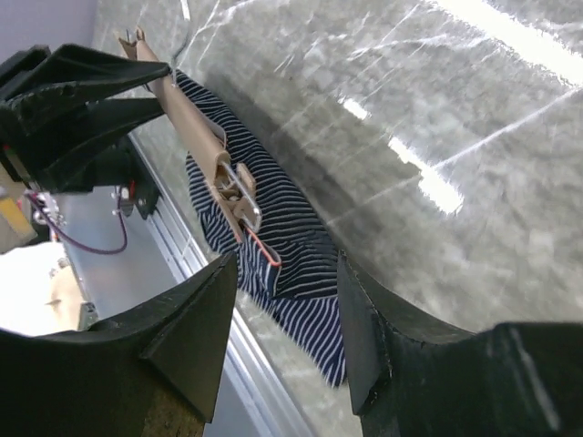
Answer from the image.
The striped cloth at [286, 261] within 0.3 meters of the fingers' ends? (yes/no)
Yes
